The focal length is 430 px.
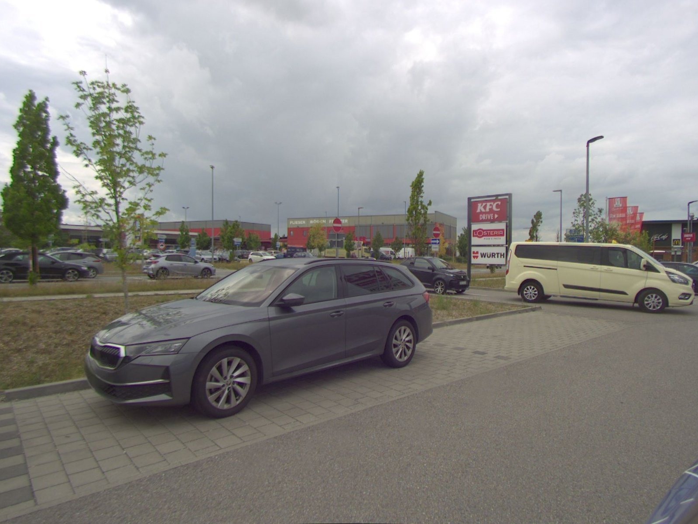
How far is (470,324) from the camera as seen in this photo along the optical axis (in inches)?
376

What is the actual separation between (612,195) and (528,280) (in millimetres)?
24723

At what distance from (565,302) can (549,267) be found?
1239 millimetres

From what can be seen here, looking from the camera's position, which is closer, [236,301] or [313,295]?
[236,301]

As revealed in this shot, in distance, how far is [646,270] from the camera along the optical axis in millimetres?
12452

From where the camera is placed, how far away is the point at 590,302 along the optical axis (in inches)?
559

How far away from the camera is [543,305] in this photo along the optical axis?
12590 mm

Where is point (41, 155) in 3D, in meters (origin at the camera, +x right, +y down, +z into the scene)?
(-10.65, -3.54, 15.02)

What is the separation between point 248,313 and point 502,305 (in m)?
10.4

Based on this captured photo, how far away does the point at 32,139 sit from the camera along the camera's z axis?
15041 mm

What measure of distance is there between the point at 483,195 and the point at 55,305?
61.1 ft

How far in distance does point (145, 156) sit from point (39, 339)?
504cm

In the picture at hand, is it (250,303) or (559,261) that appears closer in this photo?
(250,303)

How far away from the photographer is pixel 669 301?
481 inches

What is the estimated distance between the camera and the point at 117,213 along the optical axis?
368 inches

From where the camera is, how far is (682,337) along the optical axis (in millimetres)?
8234

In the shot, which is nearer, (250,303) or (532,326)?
(250,303)

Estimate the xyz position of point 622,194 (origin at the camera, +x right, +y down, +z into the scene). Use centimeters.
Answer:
(2111, -496, 3319)

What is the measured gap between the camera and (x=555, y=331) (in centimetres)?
885

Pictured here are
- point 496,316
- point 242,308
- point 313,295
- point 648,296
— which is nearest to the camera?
point 242,308

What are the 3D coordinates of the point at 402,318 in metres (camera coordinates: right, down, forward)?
(0.75, 0.76, 6.00)

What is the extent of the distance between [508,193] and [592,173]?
4.62m

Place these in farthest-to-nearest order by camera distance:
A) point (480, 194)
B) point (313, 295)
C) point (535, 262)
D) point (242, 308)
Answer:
point (480, 194) → point (535, 262) → point (313, 295) → point (242, 308)
